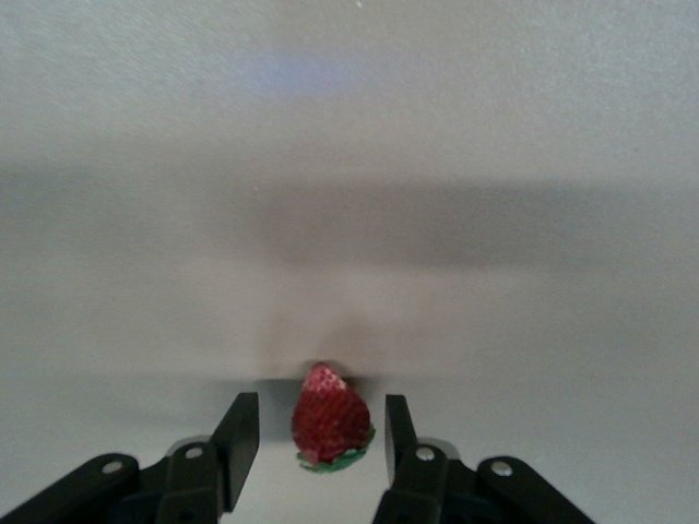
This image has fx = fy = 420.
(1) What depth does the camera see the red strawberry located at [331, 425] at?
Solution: Maybe 5.7 inches.
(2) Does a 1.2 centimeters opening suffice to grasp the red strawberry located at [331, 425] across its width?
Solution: No
